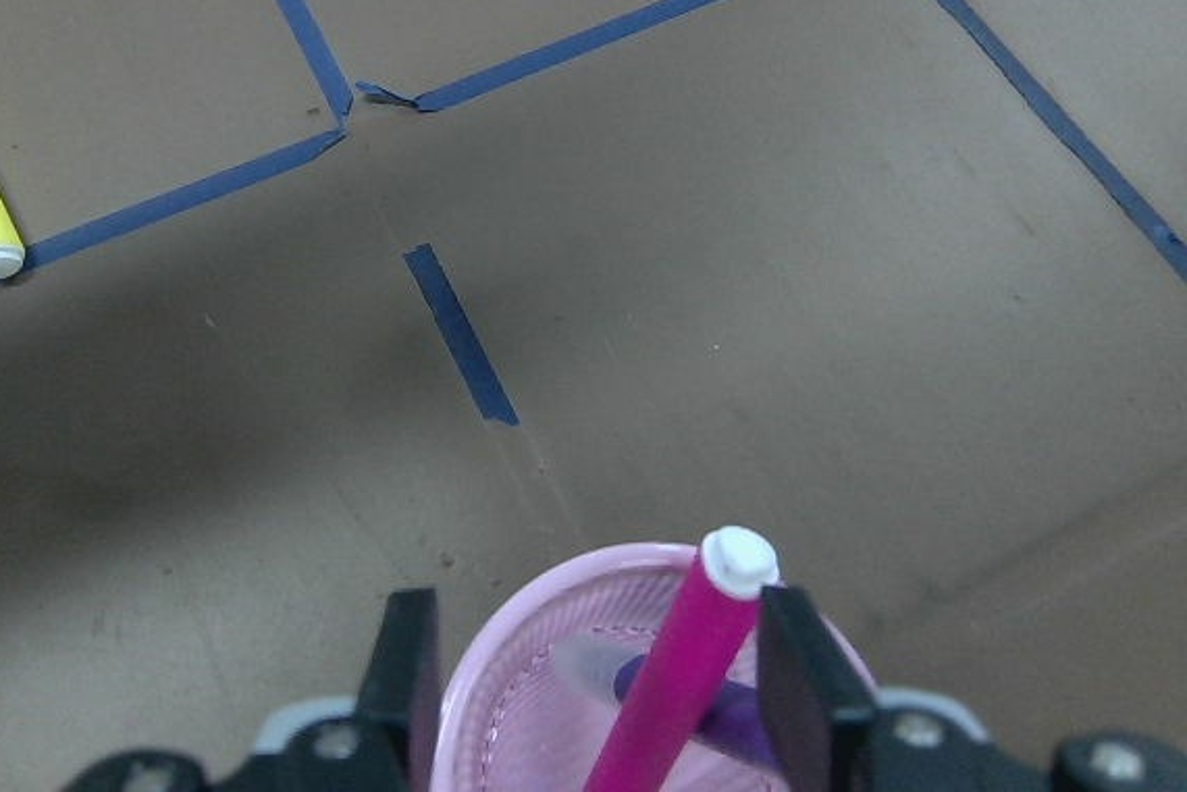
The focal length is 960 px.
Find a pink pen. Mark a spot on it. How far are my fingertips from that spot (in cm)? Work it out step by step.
Where the fingertips would meet: at (598, 648), depth: about 16.0 cm
Pink pen: at (709, 624), depth: about 17.6 cm
Ahead = object depth - fingertip depth = 17.6 - 16.0 = 1.6 cm
Right of the fingertips: about 2.1 cm
Down from the fingertips: about 0.2 cm
Total distance = sqrt(ahead^2 + right^2 + down^2) = sqrt(1.6^2 + 2.1^2 + 0.2^2) = 2.6 cm
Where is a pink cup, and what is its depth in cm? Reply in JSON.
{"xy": [518, 730], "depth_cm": 22.2}
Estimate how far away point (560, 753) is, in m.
0.23
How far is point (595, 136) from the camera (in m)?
0.36
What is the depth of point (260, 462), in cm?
30.7
